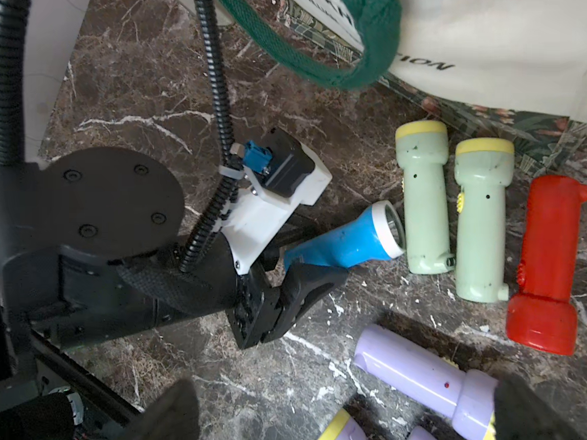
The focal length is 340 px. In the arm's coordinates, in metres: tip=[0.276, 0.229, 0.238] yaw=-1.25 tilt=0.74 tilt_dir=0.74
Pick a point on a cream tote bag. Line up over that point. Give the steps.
Cream tote bag: at (493, 3)
Where the gripper would land: (437, 314)
Error right in the image ~ 0.048 m
Error up in the image ~ 0.131 m
Image right, in the arm's axes = (cos(yaw), sin(yaw)) = (cos(-1.25), sin(-1.25)) = (0.315, -0.949)
Image up, in the arm's axes = (-sin(yaw), cos(yaw)) = (0.949, 0.315)
Move = error right * image right + error up * image up = 0.048 * (0.315, -0.949) + 0.131 * (0.949, 0.315) = (0.139, -0.004) m
Goal = tip + move = (0.276, 0.229) + (0.139, -0.004) = (0.415, 0.225) m
Distance to move = sqrt(0.139**2 + (-0.004)**2) = 0.139 m
Lined up to begin with (within 0.02 m)? 0.139 >= 0.02, so no
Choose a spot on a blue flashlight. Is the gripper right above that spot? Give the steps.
Blue flashlight: at (350, 238)
Where the gripper would land: (437, 314)
Error right in the image ~ -0.068 m
Error up in the image ~ 0.061 m
Image right, in the arm's axes = (cos(yaw), sin(yaw)) = (cos(-1.25), sin(-1.25)) = (0.315, -0.949)
Image up, in the arm's axes = (-sin(yaw), cos(yaw)) = (0.949, 0.315)
Move = error right * image right + error up * image up = -0.068 * (0.315, -0.949) + 0.061 * (0.949, 0.315) = (0.036, 0.084) m
Goal = tip + move = (0.276, 0.229) + (0.036, 0.084) = (0.312, 0.313) m
Distance to move = sqrt(0.036**2 + 0.084**2) = 0.091 m
Lined up (within 0.02 m)? 0.091 >= 0.02, so no
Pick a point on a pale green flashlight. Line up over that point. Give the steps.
Pale green flashlight: at (426, 209)
Where the gripper would land: (437, 314)
Error right in the image ~ -0.002 m
Error up in the image ~ 0.083 m
Image right, in the arm's axes = (cos(yaw), sin(yaw)) = (cos(-1.25), sin(-1.25)) = (0.315, -0.949)
Image up, in the arm's axes = (-sin(yaw), cos(yaw)) = (0.949, 0.315)
Move = error right * image right + error up * image up = -0.002 * (0.315, -0.949) + 0.083 * (0.949, 0.315) = (0.078, 0.028) m
Goal = tip + move = (0.276, 0.229) + (0.078, 0.028) = (0.354, 0.257) m
Distance to move = sqrt(0.078**2 + 0.028**2) = 0.083 m
Lined up to begin with (within 0.02 m)? 0.083 >= 0.02, so no
